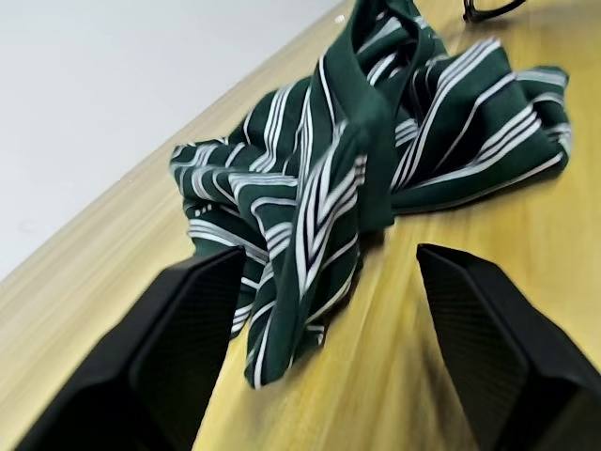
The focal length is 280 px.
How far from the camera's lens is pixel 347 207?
0.11m

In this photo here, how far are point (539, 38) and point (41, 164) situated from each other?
28.45 inches

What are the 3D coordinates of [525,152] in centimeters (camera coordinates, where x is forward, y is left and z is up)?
(13.1, -10.1, 4.1)

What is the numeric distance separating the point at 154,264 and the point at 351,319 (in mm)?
199

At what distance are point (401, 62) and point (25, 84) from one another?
64.1 centimetres

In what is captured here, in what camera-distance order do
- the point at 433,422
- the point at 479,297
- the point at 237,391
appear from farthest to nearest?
1. the point at 237,391
2. the point at 433,422
3. the point at 479,297

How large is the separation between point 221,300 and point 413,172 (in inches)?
4.75

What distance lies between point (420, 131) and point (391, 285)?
7.9 centimetres

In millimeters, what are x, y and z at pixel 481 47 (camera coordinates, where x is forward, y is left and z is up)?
(129, -79, 88)

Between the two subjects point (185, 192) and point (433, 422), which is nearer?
point (433, 422)

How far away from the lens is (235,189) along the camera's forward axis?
144 millimetres

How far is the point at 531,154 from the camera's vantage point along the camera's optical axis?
0.13 metres

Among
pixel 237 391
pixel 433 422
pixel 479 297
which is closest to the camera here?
pixel 479 297

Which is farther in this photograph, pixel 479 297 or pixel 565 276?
pixel 565 276

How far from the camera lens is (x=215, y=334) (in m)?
0.08

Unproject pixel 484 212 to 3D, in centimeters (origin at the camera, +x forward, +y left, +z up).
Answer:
(14.5, -9.0, 1.5)

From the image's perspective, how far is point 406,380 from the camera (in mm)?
108

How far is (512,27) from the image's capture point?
283 mm

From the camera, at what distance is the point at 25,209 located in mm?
485

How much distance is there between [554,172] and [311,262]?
0.14m

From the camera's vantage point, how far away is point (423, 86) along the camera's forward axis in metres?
0.15

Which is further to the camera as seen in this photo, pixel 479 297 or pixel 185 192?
pixel 185 192

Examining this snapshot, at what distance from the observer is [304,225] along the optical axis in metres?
0.10
